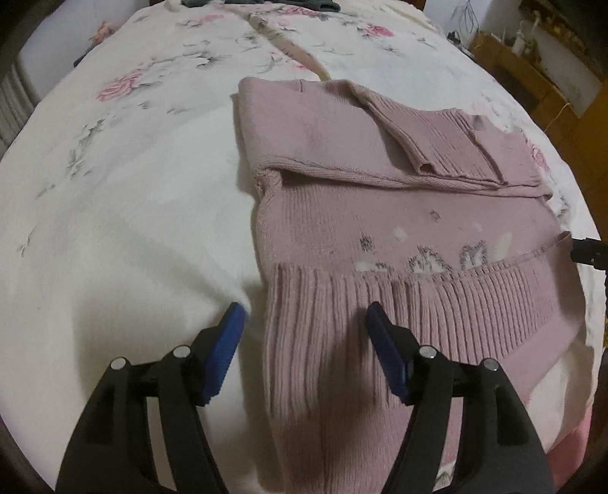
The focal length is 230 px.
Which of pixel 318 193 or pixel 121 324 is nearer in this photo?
pixel 121 324

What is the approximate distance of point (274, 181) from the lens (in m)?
0.16

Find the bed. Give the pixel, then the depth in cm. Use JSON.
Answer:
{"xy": [125, 197], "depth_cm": 14.5}

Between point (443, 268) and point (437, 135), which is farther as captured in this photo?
point (437, 135)

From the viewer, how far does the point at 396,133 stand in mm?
210

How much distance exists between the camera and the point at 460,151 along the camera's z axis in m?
0.22

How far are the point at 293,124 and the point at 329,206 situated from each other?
101 mm

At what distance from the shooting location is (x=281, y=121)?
204 mm

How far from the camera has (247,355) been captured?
0.12m

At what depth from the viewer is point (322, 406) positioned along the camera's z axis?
0.10 m

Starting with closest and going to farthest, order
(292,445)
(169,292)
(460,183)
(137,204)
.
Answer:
(292,445)
(169,292)
(137,204)
(460,183)

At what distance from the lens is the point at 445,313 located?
12.8 cm

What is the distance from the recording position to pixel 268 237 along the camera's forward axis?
0.490 feet

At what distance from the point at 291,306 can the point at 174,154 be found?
0.17 m

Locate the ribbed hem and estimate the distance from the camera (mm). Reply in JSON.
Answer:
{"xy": [415, 310], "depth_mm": 127}

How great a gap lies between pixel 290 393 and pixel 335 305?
0.173 feet

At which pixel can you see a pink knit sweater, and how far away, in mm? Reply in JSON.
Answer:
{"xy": [380, 213], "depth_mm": 175}

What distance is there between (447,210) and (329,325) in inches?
6.45

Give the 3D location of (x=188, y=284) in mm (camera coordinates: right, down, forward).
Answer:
(-71, 21, 128)

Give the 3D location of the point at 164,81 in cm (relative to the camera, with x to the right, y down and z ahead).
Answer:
(-21.2, -25.4, 23.4)
